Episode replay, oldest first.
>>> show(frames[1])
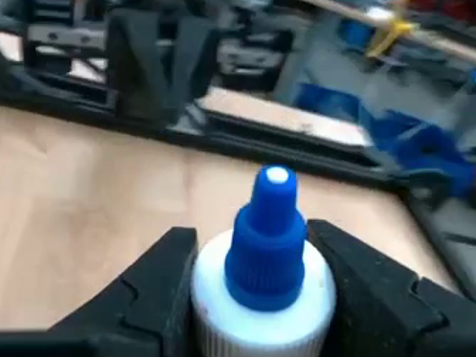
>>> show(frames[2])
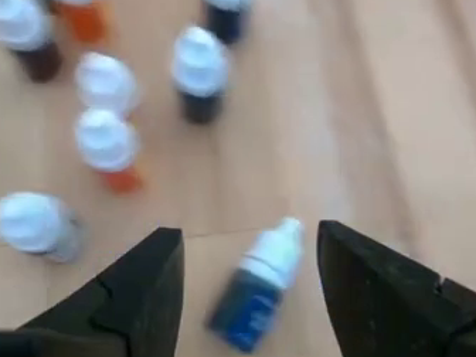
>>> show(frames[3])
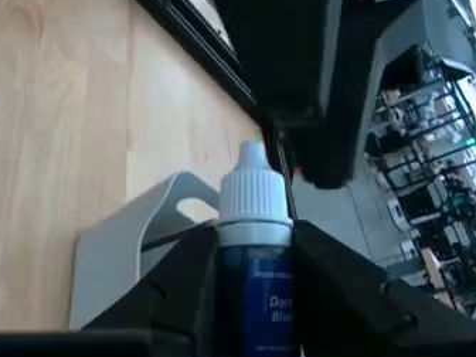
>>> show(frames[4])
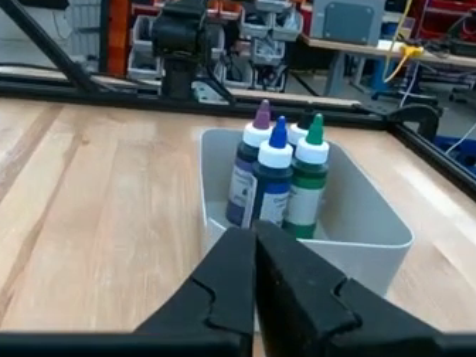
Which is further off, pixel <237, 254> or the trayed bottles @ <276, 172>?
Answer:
trayed bottles @ <276, 172>
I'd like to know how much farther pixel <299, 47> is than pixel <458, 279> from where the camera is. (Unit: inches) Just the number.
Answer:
86.5
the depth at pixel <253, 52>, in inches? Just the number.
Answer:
90.3
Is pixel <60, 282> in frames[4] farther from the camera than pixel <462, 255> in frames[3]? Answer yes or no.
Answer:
No.
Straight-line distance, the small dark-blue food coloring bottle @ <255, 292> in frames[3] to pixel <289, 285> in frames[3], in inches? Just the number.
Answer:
0.3
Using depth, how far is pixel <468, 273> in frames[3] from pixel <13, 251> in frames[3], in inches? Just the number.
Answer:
162.4
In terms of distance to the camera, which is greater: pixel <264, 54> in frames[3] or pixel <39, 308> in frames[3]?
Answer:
pixel <39, 308> in frames[3]
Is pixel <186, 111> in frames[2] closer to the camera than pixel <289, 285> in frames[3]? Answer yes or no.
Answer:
No.
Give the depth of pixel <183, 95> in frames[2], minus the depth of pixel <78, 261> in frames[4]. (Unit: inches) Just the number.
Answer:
-7.4
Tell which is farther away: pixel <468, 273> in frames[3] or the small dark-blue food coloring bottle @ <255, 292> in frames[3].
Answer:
pixel <468, 273> in frames[3]
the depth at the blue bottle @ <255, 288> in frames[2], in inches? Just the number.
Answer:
5.9
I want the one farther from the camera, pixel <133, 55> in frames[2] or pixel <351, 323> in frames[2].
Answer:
pixel <133, 55> in frames[2]
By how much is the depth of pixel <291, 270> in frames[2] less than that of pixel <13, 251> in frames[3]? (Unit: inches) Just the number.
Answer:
3.1
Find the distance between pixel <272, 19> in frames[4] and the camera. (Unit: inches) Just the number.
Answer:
86.9
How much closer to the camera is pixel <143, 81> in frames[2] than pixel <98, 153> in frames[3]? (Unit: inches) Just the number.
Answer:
5.6
